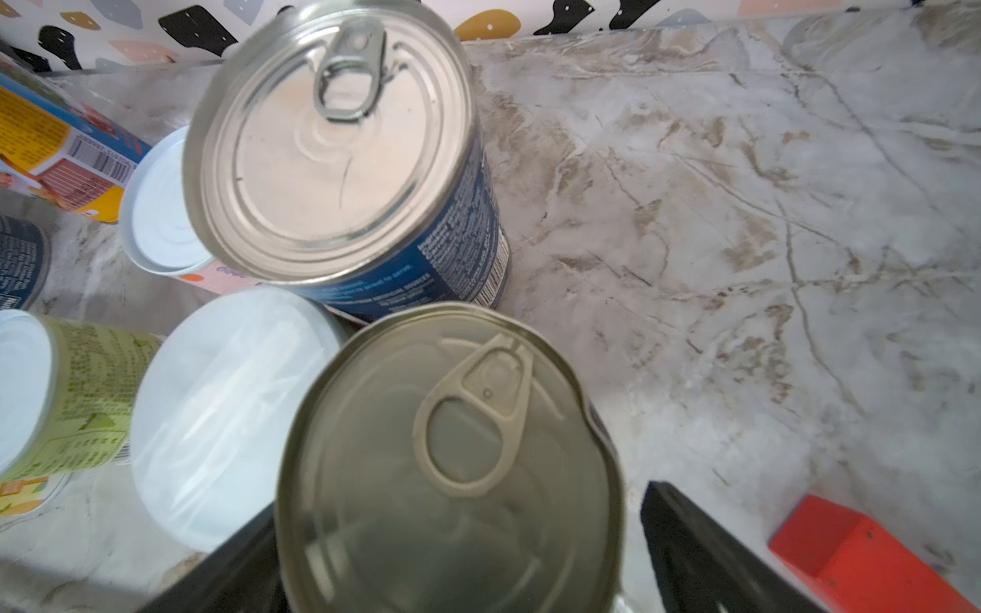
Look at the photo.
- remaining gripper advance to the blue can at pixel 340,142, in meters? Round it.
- ~0.04 meters
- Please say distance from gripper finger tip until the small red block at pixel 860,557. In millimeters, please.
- ~133 millimeters
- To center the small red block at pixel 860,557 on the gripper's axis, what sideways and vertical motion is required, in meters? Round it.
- 0.13 meters to the right and 0.04 meters down
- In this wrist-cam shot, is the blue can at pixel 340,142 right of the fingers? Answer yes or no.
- No
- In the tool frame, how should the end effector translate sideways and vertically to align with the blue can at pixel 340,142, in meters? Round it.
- 0.04 meters to the left and 0.08 meters up
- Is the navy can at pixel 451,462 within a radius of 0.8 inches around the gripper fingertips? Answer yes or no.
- No
